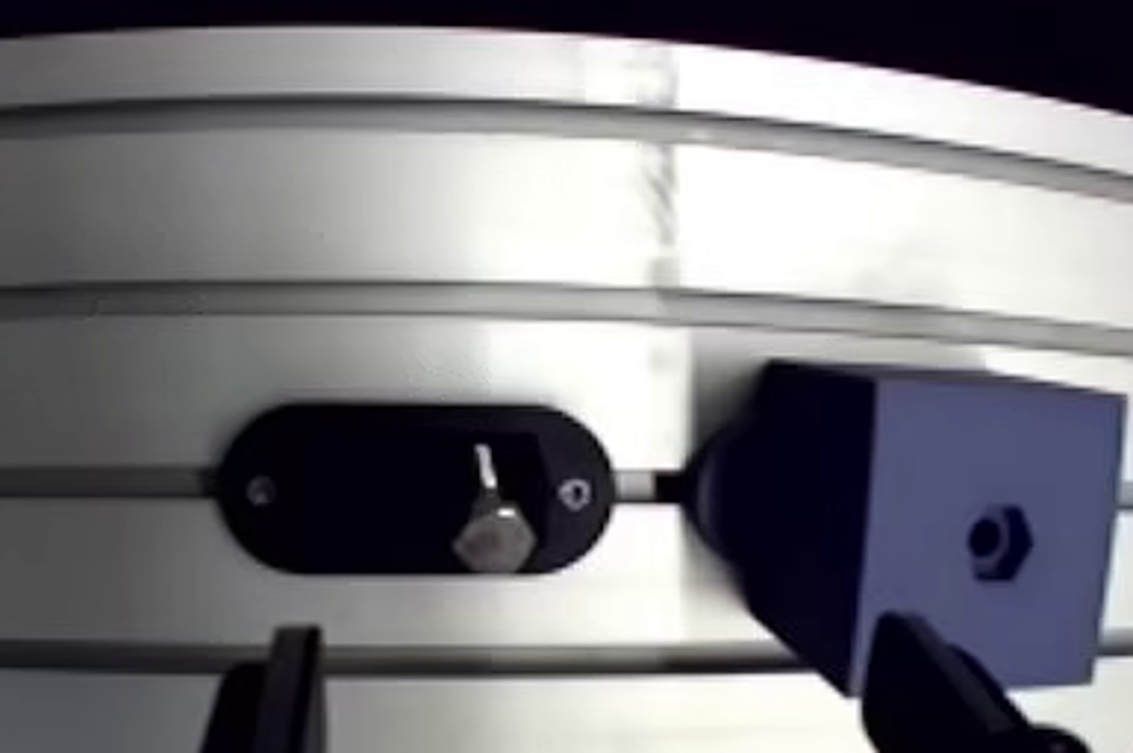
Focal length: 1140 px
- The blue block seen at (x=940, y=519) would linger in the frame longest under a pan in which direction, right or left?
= right
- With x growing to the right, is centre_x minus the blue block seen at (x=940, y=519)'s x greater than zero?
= no
